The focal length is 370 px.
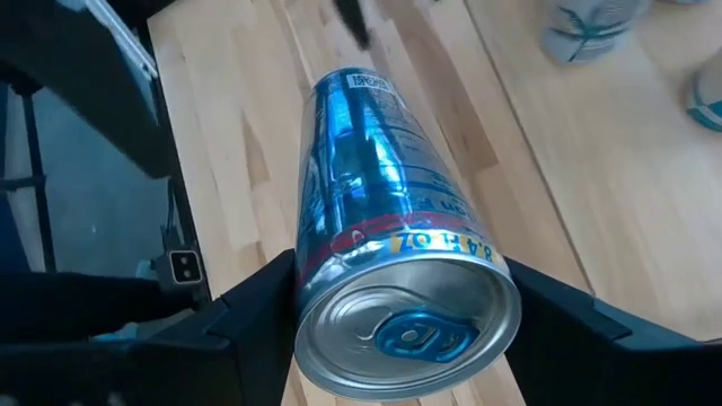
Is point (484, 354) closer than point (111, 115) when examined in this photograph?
Yes

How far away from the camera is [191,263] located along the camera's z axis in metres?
0.477

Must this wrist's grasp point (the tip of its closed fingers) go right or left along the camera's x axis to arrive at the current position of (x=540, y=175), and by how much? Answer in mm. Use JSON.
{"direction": "right", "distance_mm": 109}

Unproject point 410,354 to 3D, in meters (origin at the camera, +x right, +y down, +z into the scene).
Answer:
(0.010, 0.035, 0.085)

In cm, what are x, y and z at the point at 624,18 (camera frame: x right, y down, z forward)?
(13.9, -10.1, 19.8)

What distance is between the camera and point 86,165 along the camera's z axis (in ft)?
5.968

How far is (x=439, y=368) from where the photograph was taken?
0.089 metres

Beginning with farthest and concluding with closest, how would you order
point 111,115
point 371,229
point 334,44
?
point 334,44, point 111,115, point 371,229

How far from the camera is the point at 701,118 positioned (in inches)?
8.72

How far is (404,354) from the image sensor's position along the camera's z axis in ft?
0.278

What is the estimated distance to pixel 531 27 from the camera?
0.265 metres

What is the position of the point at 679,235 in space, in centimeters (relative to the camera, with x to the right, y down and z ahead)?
(18.8, 1.9, 22.0)

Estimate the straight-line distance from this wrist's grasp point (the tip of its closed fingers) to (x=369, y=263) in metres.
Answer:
0.042

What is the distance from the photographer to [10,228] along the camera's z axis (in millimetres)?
1838

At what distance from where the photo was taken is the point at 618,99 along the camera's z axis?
24.1 cm

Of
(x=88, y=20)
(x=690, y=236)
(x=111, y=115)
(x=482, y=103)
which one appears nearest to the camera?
(x=111, y=115)

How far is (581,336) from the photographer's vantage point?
0.066 m

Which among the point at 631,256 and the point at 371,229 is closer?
the point at 371,229

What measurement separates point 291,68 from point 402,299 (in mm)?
486

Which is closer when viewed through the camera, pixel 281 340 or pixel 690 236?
pixel 281 340

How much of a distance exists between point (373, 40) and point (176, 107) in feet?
1.044

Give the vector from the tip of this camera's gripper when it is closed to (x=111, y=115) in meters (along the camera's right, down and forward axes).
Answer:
(-0.096, -0.048, 0.011)

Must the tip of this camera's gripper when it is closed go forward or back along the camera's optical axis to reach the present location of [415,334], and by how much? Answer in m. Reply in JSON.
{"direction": "back", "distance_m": 0.027}

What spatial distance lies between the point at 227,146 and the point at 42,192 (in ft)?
6.689

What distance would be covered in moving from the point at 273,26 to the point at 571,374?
0.564 m

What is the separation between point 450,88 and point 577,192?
0.233 meters

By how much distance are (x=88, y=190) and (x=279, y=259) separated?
2168mm
